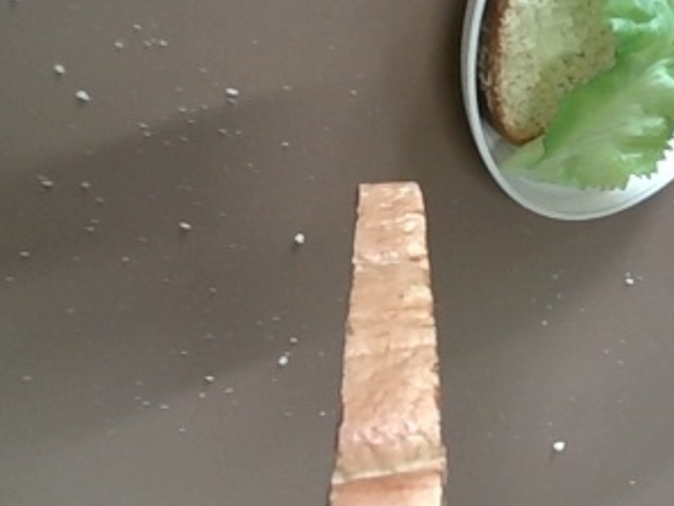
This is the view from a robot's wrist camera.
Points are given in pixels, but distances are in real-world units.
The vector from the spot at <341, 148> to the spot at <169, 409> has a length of one hundred thirty-six millimetres.
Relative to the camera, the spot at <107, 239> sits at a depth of three hundred thirty-nine millimetres.
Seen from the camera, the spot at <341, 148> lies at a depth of three hundred seventy-two millimetres.
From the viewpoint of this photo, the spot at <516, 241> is four hundred fifty-four millimetres away.
